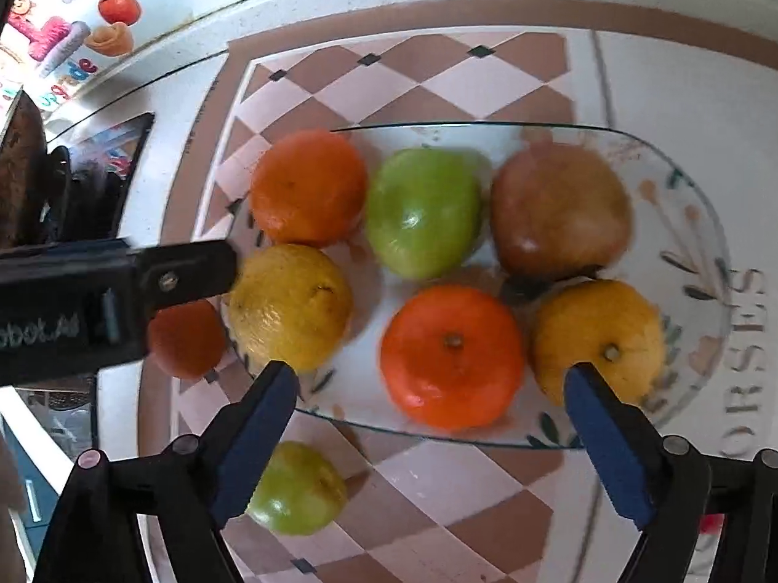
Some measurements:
Relative to the green apple at 296,488, where is the dark orange at 186,337 along the camera's left/right, up/down and forward/back axes?
A) 77 mm left, then 66 mm up, then 32 mm forward
B) 77 mm right, then 66 mm down, then 32 mm forward
C) 77 mm right, then 66 mm up, then 32 mm forward
D) 77 mm left, then 66 mm down, then 32 mm forward

A)

Toward the green apple at 296,488, how far does the small orange at 452,356 need to go in each camera direction: left/right, up/down, forward/back?
A) 73 mm right, then 74 mm down, then 13 mm forward
B) 73 mm right, then 74 mm up, then 13 mm forward
C) 73 mm left, then 74 mm down, then 13 mm forward
D) 73 mm left, then 74 mm up, then 13 mm forward

C)

Is the small orange at 452,356 narrower than 27 mm or not?
A) No
B) Yes

A)

